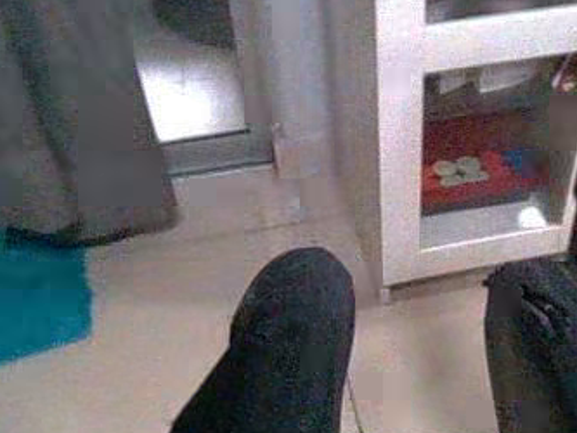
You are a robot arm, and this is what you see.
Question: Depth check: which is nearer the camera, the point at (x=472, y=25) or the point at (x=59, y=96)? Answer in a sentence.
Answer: Checking the point at (x=472, y=25) against the point at (x=59, y=96), the one with less depth is the point at (x=472, y=25).

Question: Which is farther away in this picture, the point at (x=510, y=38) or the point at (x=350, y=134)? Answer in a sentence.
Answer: Of the two, the point at (x=510, y=38) and the point at (x=350, y=134), the farther is the point at (x=350, y=134).

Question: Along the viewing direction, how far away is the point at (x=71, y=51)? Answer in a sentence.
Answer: In this image, the depth of the point at (x=71, y=51) is roughly 102.2 cm.

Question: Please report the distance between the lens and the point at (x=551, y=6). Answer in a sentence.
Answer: The z-distance from the camera to the point at (x=551, y=6) is 89.4 cm.

